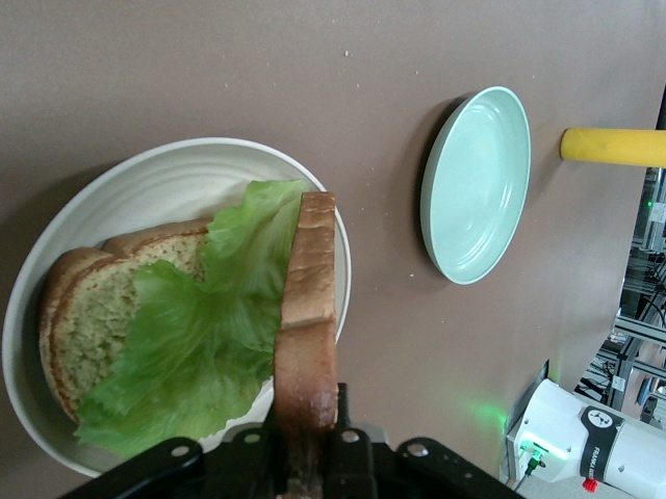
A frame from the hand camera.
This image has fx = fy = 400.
* **estimated depth of the point at [585, 282]:** 0.907 metres
* **farther item, the lettuce @ [198, 343] vs the top bread slice @ [308, 312]:** The lettuce
* **greater camera distance (the point at [442, 216], the point at [522, 245]):** The point at [522, 245]
* **the top bread slice @ [308, 312] ↔ the lettuce @ [198, 343] distance:** 0.099 metres
* **the point at [442, 385] depth value:** 0.514 metres
